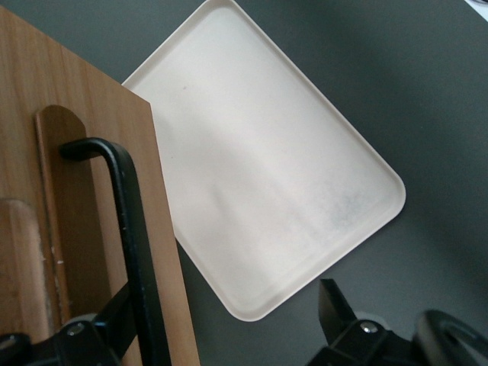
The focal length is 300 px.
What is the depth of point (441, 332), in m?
0.091
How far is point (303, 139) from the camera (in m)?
0.382
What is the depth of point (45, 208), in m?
0.130
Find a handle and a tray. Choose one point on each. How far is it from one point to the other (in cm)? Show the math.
Handle: at (146, 306), depth ≈ 12.1 cm
Tray: at (277, 187), depth ≈ 38.6 cm
Gap across the image ≈ 9.3 cm
Depth gap = 38.6 − 12.1 = 26.5 cm
Distance = √(gap across the image² + depth gap²) = √(9.3² + 26.5²) = 28.1 cm
